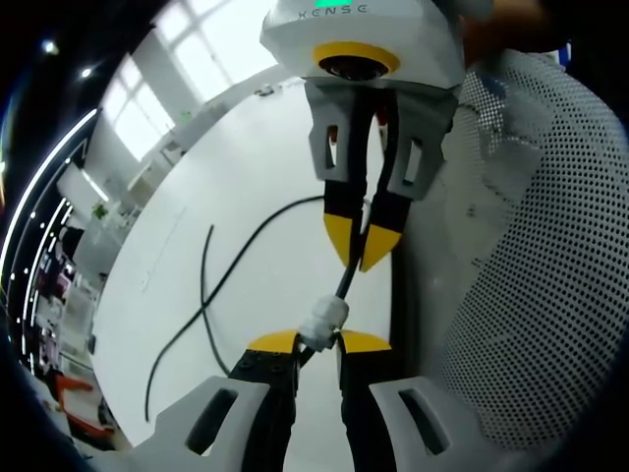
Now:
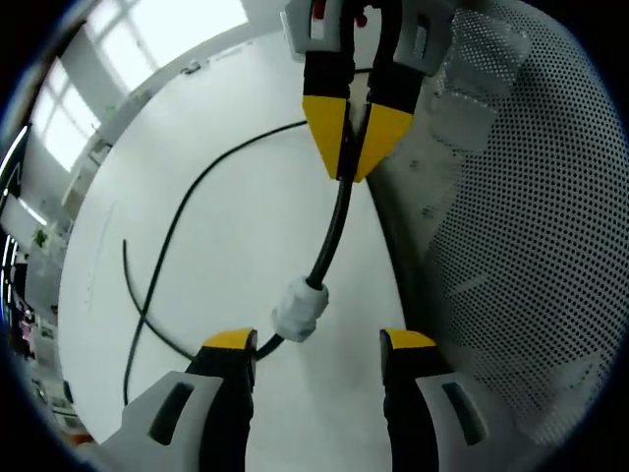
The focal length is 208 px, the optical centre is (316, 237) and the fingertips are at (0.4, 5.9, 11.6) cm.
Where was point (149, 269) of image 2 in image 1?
[219, 272]
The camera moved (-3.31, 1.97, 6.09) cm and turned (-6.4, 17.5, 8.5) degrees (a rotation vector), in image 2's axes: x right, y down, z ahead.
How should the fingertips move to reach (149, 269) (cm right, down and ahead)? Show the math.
Match in image 1: (219, 272)
Lens distortion: too large to triangulate
Estimated depth ~ 21.7 cm
Right of the camera ~ -23.1 cm
Down from the camera ~ 4.5 cm
From the fingertips = (right, down, depth) - fingertips = (-23.1, 4.5, 21.7) - (0.4, 5.9, 11.6) = (-23.5, -1.4, 10.1) cm
Is that point where the fingertips would close? no
